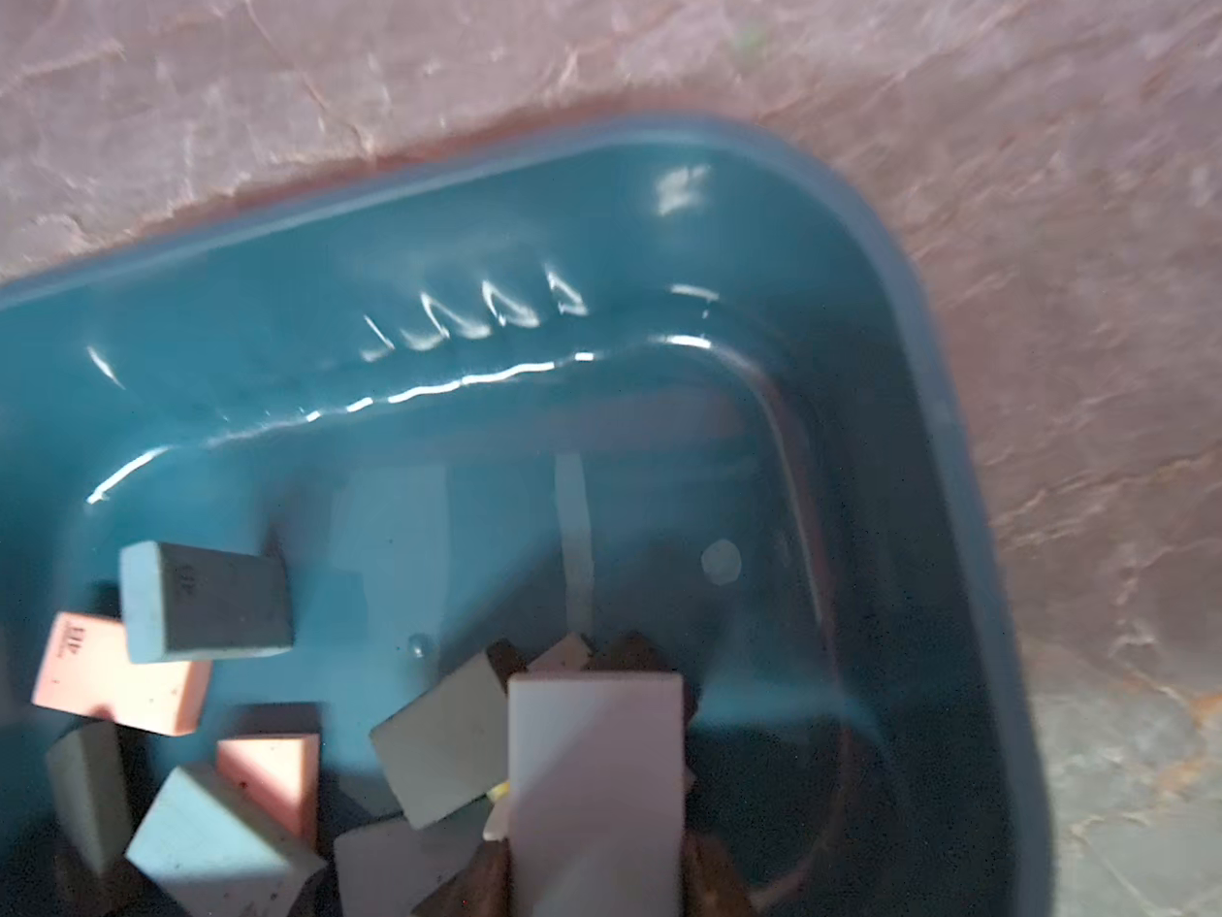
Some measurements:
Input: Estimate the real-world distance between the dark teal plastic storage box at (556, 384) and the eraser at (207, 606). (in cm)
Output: About 10.1 cm, straight-line.
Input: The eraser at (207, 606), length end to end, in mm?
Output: That's around 41 mm.
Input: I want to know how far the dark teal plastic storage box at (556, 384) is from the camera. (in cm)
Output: Estimated at 18.0 cm.
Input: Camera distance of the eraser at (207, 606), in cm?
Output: Maybe 15.7 cm.
